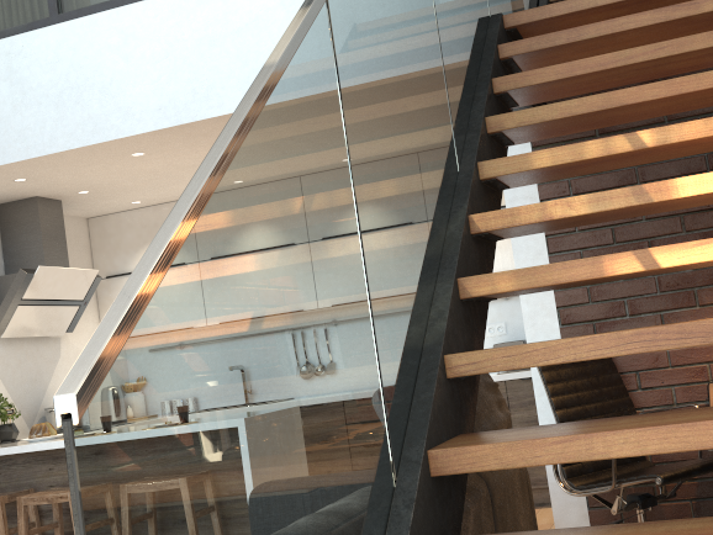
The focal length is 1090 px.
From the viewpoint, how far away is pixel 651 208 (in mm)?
2865

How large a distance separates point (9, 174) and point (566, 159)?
4145 millimetres

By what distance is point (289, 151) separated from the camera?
5.75ft

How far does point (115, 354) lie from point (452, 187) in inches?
75.5

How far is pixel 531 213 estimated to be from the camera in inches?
111

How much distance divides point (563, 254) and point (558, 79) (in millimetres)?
1625

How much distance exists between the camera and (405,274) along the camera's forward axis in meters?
2.33

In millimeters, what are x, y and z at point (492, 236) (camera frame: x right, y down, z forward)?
(364, -84, 2945)

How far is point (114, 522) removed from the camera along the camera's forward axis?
1.08 meters

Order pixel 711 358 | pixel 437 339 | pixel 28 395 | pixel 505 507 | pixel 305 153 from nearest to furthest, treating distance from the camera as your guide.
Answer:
pixel 305 153 < pixel 437 339 < pixel 505 507 < pixel 711 358 < pixel 28 395

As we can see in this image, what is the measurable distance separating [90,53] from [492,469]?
4435 mm

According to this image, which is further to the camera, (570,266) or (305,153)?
(570,266)

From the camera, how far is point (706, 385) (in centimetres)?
486

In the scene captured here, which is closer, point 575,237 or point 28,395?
point 575,237

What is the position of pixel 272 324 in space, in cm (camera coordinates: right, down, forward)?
(-12, 8, 156)

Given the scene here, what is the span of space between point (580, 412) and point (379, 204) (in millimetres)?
2696

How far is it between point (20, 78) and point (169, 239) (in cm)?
508

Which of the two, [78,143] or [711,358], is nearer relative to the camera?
[711,358]

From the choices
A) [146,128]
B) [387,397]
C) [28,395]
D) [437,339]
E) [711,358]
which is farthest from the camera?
[28,395]

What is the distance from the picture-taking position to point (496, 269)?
7251mm

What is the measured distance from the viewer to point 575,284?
265cm

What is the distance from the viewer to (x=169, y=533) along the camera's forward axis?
1182 mm

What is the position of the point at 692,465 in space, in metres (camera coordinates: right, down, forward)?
(1.31, 0.77, 4.31)
